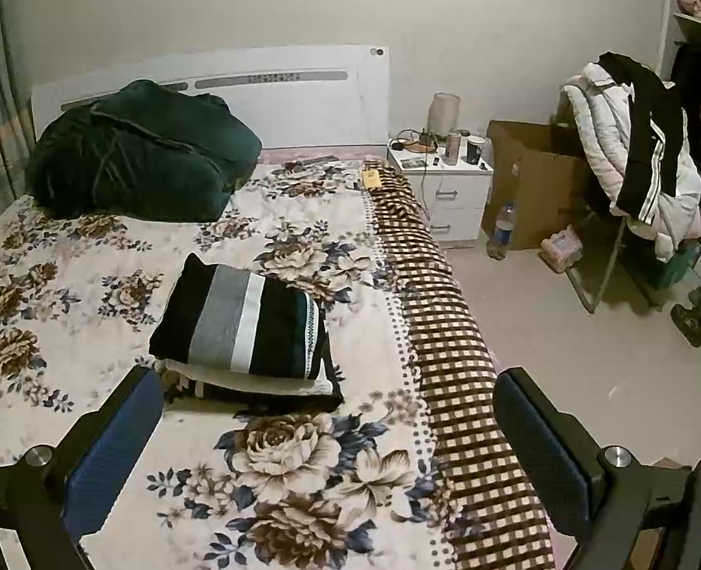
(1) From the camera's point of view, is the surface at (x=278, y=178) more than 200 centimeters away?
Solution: no
